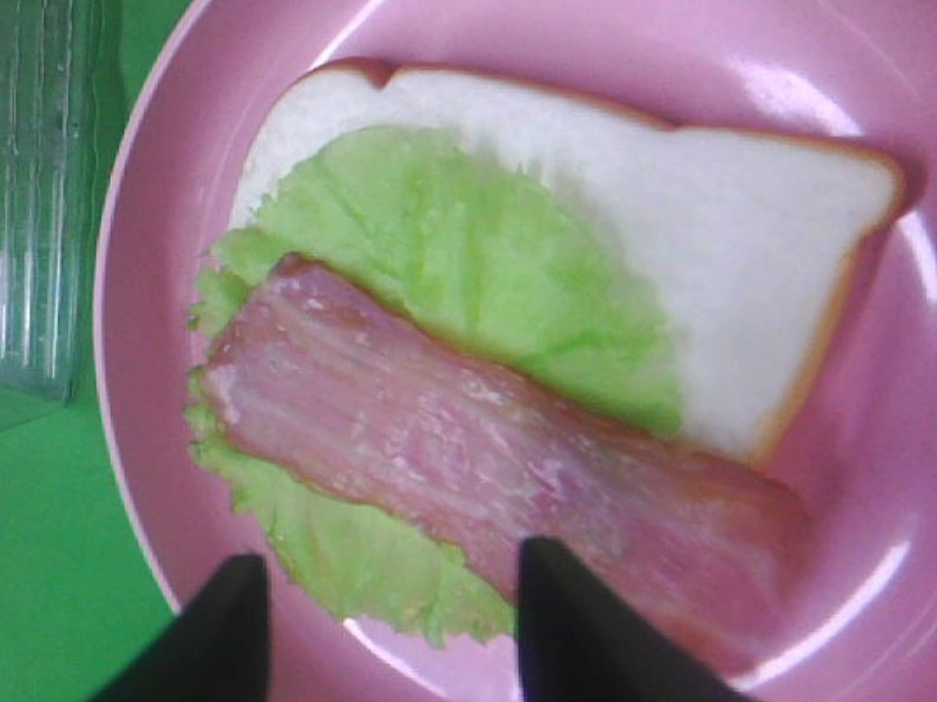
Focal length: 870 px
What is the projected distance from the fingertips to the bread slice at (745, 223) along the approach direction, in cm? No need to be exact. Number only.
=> 5
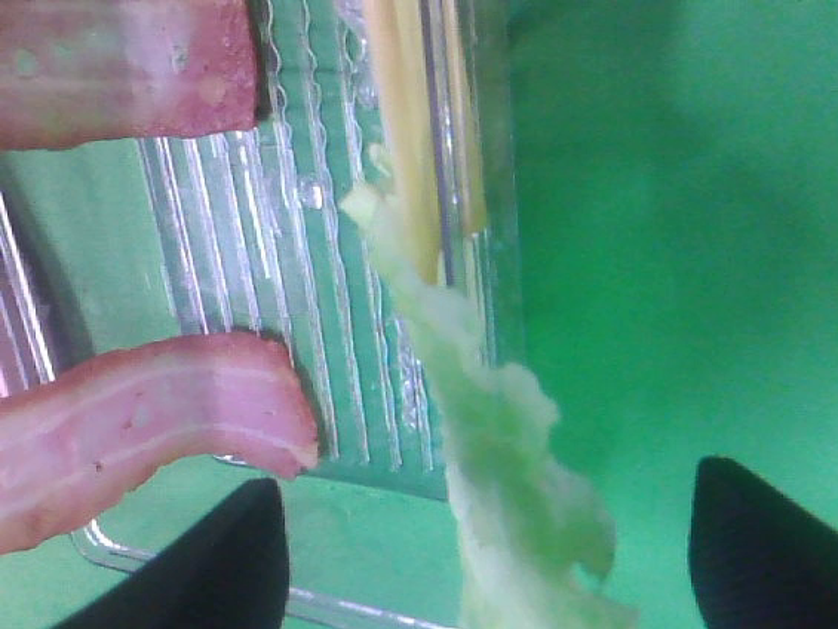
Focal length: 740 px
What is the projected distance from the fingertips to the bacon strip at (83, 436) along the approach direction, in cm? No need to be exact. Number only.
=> 9
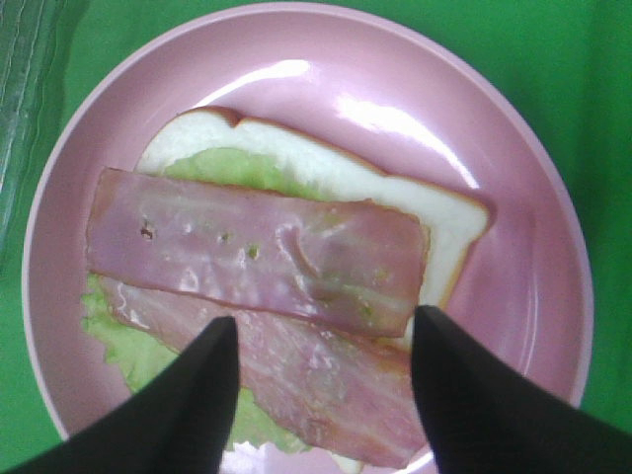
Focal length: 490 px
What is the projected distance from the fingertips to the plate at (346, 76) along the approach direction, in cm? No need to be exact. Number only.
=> 9
